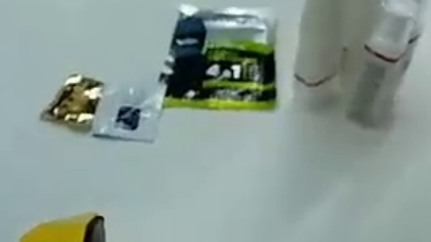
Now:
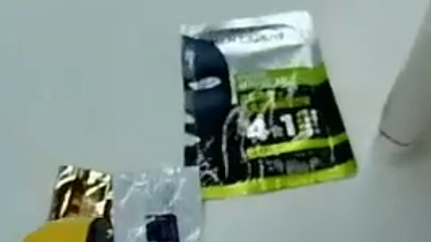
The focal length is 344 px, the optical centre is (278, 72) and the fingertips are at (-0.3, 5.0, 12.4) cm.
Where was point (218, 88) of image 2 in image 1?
[195, 45]
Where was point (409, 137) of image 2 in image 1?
[314, 78]
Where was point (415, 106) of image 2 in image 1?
[317, 56]
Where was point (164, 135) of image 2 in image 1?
[147, 63]
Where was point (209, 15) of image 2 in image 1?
[205, 3]
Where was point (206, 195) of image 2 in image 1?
[166, 103]
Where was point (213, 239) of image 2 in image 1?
[164, 130]
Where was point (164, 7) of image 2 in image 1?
out of view
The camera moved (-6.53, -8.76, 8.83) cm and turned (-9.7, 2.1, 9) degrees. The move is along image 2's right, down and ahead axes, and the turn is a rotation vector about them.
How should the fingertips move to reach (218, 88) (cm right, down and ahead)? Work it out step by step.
Same point in image 1: (195, 45)
Lens distortion: small
Without the rotation = (195, 45) rotated by (9.7, -2.1, -9) degrees = (171, 0)
Shift in y = 0 - 88 = -88 px
Pixels from centre = 0 - 72 = -72 px
Depth = (focal length * move down - pixels from centre * move ahead) / shift = (344 * (-8.76) - (-72) * 8.83) / (-88) = (-3013.44 - (-635.76)) / (-88) = -2377.68 / (-88) = 27.0 cm
Right of the camera = (x - centre x) * depth / focal length = (218 - 278) * 27.0 / 344 = -4.7 cm
Down from the camera = (y - centre y) * depth / focal length = (88 - 72) * 27.0 / 344 = 1.3 cm
From the fingertips = (right, down, depth) - fingertips = (-4.7, 1.3, 27.0) - (-0.3, 5.0, 12.4) = (-4.4, -3.7, 14.6) cm
Between the fingers? no
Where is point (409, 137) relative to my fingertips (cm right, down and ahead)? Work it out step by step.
Same point in image 1: (314, 78)
Lens distortion: large, but it mostly cancels out here
Without the rotation = (314, 78) rotated by (9.7, -2.1, -9) degrees = (298, 15)
Shift in y = 15 - 137 = -122 px
Pixels from centre = 15 - 72 = -57 px
Depth = (focal length * move down - pixels from centre * move ahead) / shift = (344 * (-8.76) - (-57) * 8.83) / (-122) = (-3013.44 - (-503.31)) / (-122) = -2510.13 / (-122) = 20.6 cm
Right of the camera: about 8.3 cm
Down from the camera: about 4.1 cm
From the fingertips = (right, down, depth) - fingertips = (8.3, 4.1, 20.6) - (-0.3, 5.0, 12.4) = (8.6, -0.9, 8.2) cm
Between the fingers? no
